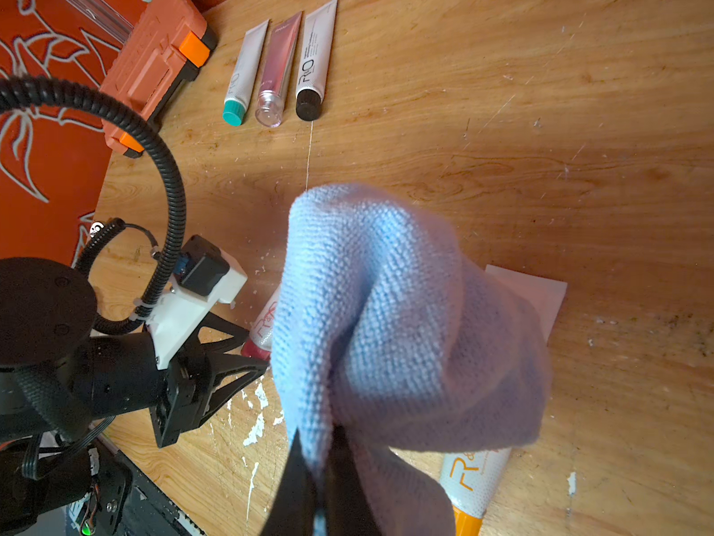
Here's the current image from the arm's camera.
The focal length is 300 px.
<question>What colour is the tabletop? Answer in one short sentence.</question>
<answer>The tabletop is a light wooden brown.</answer>
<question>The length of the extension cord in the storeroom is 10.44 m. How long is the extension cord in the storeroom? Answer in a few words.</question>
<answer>10.44 m</answer>
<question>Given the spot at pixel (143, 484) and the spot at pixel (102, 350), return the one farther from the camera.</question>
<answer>The spot at pixel (143, 484)</answer>
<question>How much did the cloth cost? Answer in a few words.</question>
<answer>Can't tell from the photo.</answer>
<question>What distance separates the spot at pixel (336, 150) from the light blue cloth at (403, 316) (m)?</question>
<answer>0.289 m</answer>
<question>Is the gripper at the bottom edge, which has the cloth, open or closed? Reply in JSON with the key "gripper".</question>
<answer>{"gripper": "closed"}</answer>
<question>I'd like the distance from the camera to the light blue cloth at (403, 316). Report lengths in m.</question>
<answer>0.079 m</answer>
